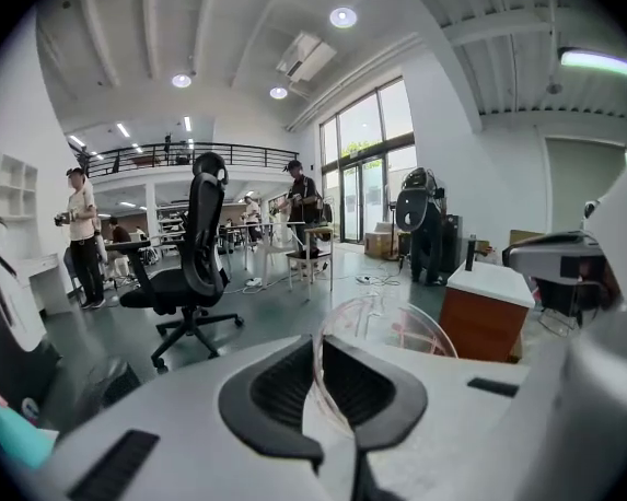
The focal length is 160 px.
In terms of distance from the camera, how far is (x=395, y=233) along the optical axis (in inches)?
126.36

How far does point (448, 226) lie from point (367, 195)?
2724 mm

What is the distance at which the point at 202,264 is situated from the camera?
825mm

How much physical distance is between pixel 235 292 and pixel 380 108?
5.260m

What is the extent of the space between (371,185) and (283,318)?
4.186 metres

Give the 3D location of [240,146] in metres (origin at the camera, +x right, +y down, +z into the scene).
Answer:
(-2.579, -3.685, 4.986)

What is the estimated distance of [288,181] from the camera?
6119 mm

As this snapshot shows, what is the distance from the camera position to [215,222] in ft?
3.358

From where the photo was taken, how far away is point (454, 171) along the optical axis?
89.31 inches

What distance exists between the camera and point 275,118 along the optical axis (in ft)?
17.976

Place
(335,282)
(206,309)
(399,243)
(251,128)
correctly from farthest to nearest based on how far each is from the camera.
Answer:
(251,128), (399,243), (335,282), (206,309)

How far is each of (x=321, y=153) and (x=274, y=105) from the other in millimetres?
2906

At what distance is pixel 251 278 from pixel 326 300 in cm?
120.3

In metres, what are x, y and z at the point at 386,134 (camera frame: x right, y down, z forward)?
(1.838, -2.975, 3.468)

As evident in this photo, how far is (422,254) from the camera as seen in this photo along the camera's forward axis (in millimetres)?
1861

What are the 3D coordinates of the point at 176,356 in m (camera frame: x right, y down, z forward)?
(-0.885, 0.672, 0.765)

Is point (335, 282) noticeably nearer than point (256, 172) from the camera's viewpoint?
Yes

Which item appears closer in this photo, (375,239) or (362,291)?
(362,291)

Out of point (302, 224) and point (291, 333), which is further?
point (302, 224)

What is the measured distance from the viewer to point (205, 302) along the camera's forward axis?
83.1cm

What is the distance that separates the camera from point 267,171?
558.9cm

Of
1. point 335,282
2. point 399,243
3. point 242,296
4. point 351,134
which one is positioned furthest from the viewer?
point 351,134

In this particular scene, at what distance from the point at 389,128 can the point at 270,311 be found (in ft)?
15.490
